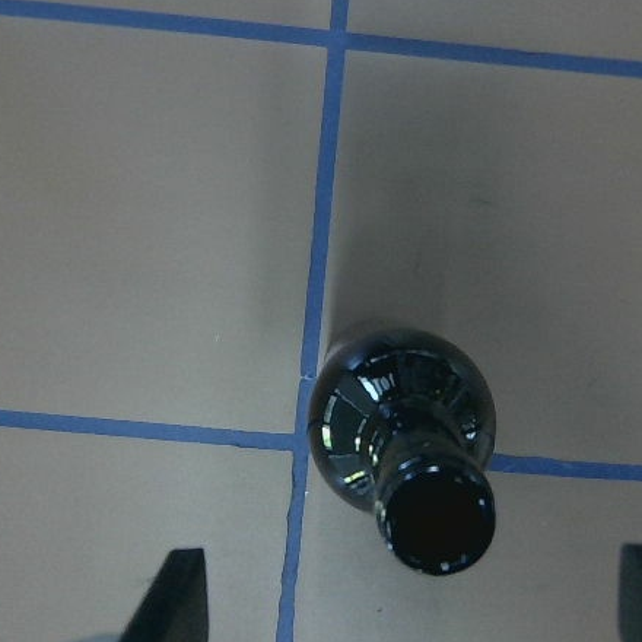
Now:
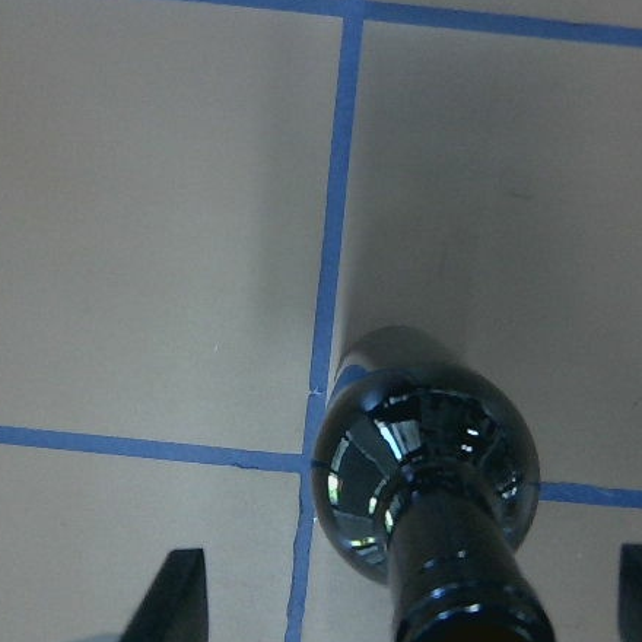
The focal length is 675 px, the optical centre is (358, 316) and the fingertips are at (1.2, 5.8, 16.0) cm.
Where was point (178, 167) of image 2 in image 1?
[182, 178]
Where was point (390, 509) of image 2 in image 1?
[373, 446]
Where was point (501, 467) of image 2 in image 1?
[465, 415]
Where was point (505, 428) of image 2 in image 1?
[469, 384]
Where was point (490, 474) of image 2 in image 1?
[457, 417]
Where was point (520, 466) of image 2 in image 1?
[479, 416]
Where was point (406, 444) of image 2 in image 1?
[386, 394]
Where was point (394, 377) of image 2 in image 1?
[375, 342]
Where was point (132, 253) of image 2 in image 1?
[140, 254]
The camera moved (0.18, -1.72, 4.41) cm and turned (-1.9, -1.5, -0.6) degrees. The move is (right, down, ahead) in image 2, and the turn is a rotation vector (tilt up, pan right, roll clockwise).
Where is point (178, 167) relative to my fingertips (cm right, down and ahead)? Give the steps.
Match in image 1: (182, 178)
Lens distortion: small
With the camera's turn undone = (182, 178) rotated by (1.9, 1.5, 0.6) degrees = (201, 154)
Parallax in x = 201 - 178 = 23 px
Pixels from centre = 201 - 358 = -157 px
Depth = (focal length · move right - pixels from centre · move ahead) / parallax = (675 · 0.18 - (-157) · 4.41) / 23 = (121.5 - (-692.37)) / 23 = 813.87 / 23 = 35.4 cm
Right of the camera = (x - centre x) · depth / focal length = (178 - 358) · 35.4 / 675 = -9.4 cm
Down from the camera = (y - centre y) · depth / focal length = (167 - 316) · 35.4 / 675 = -7.8 cm
Offset = (right, down, depth) - fingertips = (-9.4, -7.8, 35.4) - (1.2, 5.8, 16.0) = (-10.6, -13.6, 19.4) cm
Would the fingertips close on that exact spot? no
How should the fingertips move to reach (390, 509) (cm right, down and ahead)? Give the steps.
Match in image 1: (373, 446)
Lens distortion: small
With the camera's turn undone = (373, 446) rotated by (1.9, 1.5, 0.6) degrees = (389, 423)
Parallax in y = 423 - 509 = -86 px
Pixels from centre = 423 - 316 = 107 px
Depth = (focal length · move down - pixels from centre · move ahead) / parallax = (675 · (-1.72) - 107 · 4.41) / (-86) = (-1161 - 471.87) / (-86) = -1632.87 / (-86) = 19.0 cm
Right of the camera = (x - centre x) · depth / focal length = (390 - 358) · 19.0 / 675 = 0.9 cm
Down from the camera = (y - centre y) · depth / focal length = (509 - 316) · 19.0 / 675 = 5.4 cm
Offset = (right, down, depth) - fingertips = (0.9, 5.4, 19.0) - (1.2, 5.8, 16.0) = (-0.3, -0.4, 3.0) cm
Would the fingertips close on that exact spot? no
